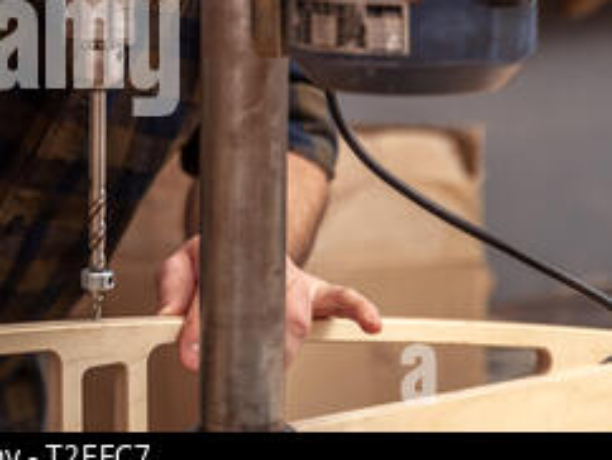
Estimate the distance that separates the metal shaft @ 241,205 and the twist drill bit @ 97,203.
0.13 m
